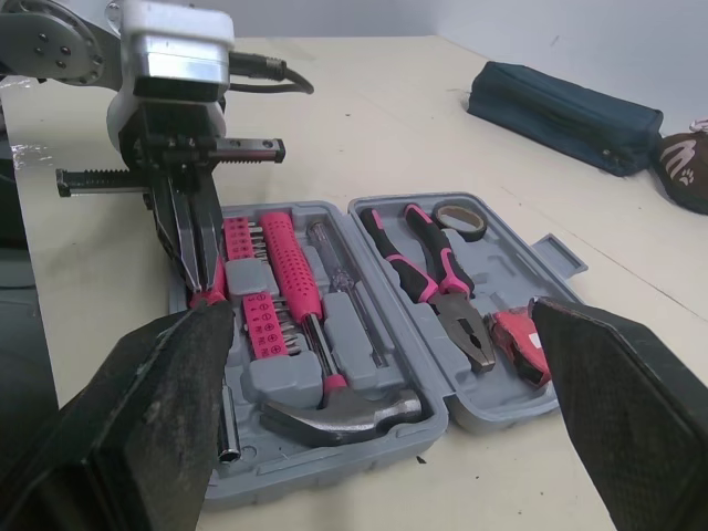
Prompt: How far does the pink handle at pixel 291,268 lie from the point of view of this shot?
Response: The scene depth at the pink handle at pixel 291,268 is 0.258 m.

Prompt: More than 0.01 m wide: is that true of the pink handle at pixel 291,268?
Response: yes

Prompt: How far is the pink handle at pixel 291,268 from the grey tool case at pixel 510,271?
Response: The direct distance between the pink handle at pixel 291,268 and the grey tool case at pixel 510,271 works out to 0.152 m.

